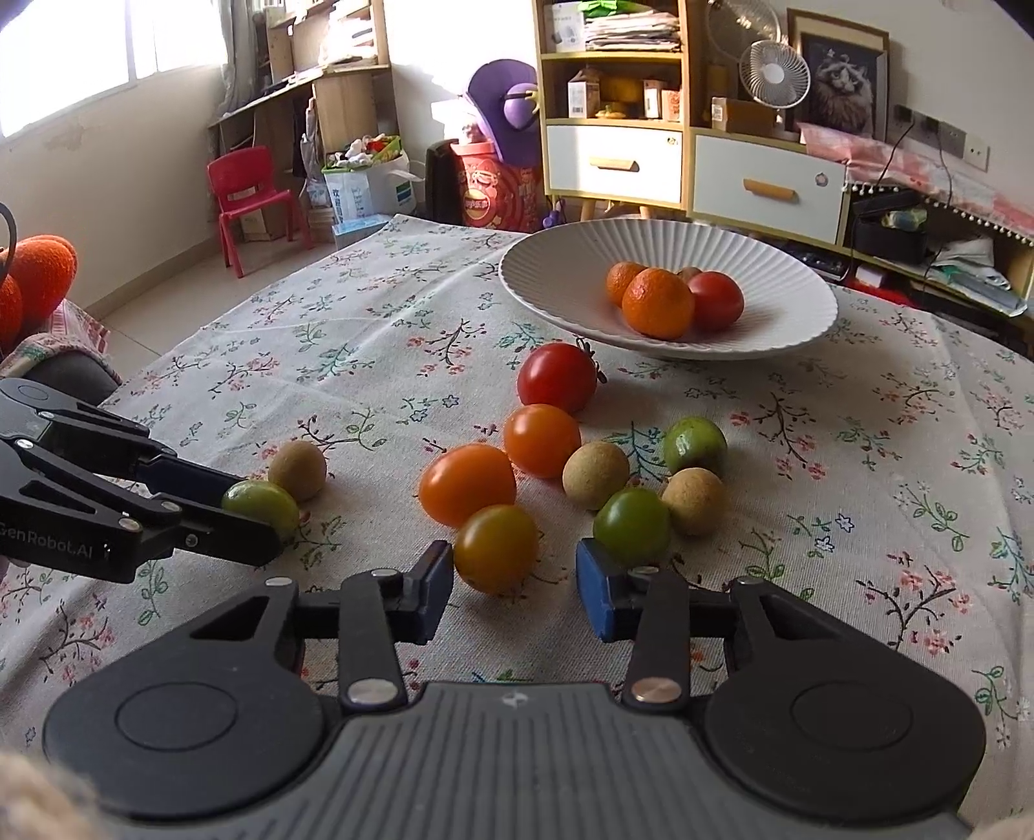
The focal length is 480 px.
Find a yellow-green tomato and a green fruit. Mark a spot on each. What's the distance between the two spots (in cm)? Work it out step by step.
Yellow-green tomato: at (497, 543), depth ≈ 15.1 cm
Green fruit: at (633, 523), depth ≈ 15.2 cm
Gap in the image plane ≈ 4.5 cm
Depth gap = 15.2 - 15.1 = 0.1 cm
Straight-line distance = √(gap in the image plane² + depth gap²) = √(4.5² + 0.1²) = 4.5 cm
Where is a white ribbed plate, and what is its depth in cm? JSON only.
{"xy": [558, 269], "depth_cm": 30.1}
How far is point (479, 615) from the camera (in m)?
0.152
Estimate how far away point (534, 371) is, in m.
0.220
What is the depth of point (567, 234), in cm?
32.6
